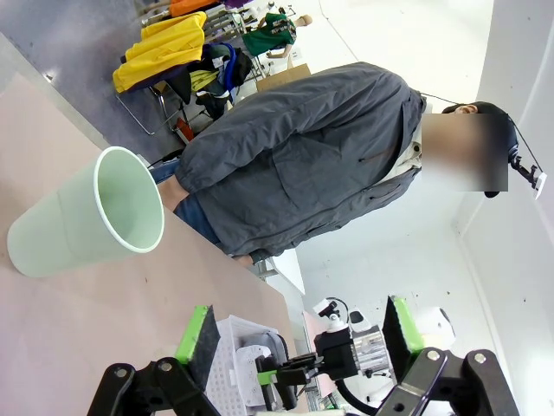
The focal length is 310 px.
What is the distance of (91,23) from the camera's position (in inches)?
61.70

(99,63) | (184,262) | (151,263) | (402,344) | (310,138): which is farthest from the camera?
(99,63)

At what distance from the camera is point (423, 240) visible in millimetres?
3476

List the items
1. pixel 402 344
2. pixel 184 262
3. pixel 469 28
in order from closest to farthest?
pixel 402 344 → pixel 184 262 → pixel 469 28

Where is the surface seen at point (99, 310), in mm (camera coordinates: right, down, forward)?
(-227, 108, 332)

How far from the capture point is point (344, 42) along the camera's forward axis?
132.29 inches

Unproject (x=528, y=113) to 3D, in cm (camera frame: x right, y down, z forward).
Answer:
(159.6, -71.6, 150.2)

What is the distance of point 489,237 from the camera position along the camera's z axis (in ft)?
8.497

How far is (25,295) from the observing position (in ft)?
0.754

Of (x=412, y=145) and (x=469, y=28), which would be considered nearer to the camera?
(x=412, y=145)

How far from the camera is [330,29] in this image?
337.6 centimetres

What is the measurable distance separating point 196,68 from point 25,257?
2478 mm

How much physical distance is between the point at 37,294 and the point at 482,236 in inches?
132.69

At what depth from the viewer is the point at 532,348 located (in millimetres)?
1960

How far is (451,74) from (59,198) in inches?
162.39

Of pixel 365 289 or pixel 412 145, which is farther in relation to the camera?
pixel 365 289

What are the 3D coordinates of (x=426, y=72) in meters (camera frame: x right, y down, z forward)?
(1.749, -1.843, 3.252)

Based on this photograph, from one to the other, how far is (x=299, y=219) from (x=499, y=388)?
0.704 metres

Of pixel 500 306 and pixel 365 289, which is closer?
pixel 500 306

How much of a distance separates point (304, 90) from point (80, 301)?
1.861 feet

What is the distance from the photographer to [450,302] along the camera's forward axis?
3.050m

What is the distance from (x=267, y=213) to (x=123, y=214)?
48.7 cm

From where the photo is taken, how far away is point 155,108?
2.315 metres
